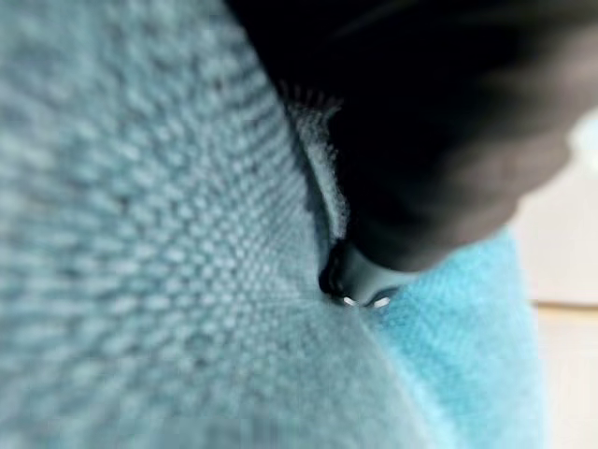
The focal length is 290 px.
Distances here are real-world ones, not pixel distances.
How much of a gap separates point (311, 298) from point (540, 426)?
0.429ft

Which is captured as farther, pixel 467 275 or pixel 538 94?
pixel 467 275

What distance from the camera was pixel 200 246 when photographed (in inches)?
1.80

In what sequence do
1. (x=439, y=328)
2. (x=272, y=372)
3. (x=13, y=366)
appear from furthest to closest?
1. (x=439, y=328)
2. (x=272, y=372)
3. (x=13, y=366)

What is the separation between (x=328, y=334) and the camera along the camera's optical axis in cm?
7.3

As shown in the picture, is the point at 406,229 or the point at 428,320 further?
the point at 428,320

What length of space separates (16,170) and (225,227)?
0.026m

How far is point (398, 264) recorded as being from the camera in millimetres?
81

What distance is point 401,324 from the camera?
0.328ft

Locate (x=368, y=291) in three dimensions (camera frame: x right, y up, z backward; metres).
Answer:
(0.020, -0.016, -0.092)

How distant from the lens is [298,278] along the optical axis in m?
0.073

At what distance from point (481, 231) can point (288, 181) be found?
0.140ft

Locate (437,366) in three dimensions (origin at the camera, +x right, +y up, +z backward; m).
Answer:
(0.045, -0.042, -0.099)

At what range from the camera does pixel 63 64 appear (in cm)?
3.2

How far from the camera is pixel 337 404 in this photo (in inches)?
2.42

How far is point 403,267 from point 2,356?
0.079 metres

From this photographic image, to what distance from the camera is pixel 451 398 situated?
0.100 meters
